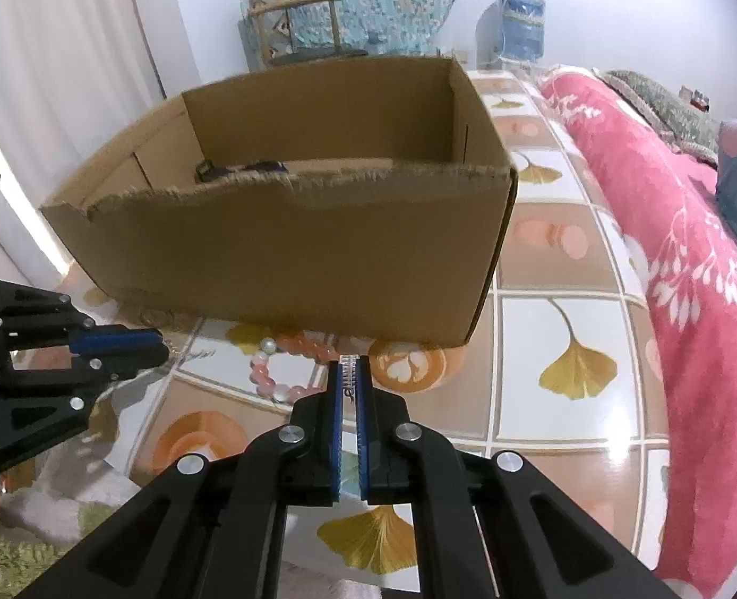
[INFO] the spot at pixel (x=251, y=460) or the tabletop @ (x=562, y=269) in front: spot at pixel (x=251, y=460)
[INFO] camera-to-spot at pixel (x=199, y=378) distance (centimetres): 17.7
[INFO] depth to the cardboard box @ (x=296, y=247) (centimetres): 13.5
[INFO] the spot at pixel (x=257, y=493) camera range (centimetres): 5.6
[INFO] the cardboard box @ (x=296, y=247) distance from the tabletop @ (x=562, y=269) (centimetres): 17.5
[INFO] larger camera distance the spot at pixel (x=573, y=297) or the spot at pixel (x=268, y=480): spot at pixel (x=573, y=297)
